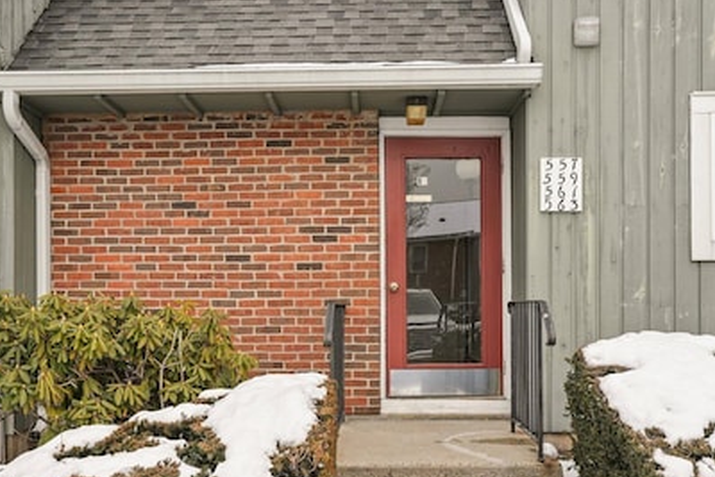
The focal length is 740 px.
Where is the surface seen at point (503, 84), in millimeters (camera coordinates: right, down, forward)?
(920, -967, 4782)

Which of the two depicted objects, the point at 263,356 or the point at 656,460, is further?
the point at 263,356

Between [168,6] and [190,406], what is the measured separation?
3.23 m

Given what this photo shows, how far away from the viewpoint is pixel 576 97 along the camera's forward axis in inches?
196

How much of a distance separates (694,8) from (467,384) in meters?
2.97

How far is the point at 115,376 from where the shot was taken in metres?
3.98

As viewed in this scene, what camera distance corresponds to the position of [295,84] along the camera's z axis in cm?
478

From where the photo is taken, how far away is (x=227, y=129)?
17.7ft

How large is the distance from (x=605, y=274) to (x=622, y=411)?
1.71 metres

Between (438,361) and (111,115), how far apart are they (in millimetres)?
2970

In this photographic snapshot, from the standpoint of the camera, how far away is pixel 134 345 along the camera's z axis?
154 inches

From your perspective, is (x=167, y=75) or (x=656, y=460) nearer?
(x=656, y=460)

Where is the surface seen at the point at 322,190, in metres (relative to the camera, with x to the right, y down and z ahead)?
(-0.25, -0.35, 5.41)

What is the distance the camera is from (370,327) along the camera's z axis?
5386 millimetres

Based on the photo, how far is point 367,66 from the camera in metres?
4.75

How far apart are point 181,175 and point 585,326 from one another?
2996 mm

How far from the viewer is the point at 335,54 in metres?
5.01

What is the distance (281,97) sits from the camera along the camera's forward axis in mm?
5054

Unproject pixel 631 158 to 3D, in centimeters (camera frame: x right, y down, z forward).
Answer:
(180, -52, 495)

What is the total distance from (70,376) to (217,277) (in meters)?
1.61
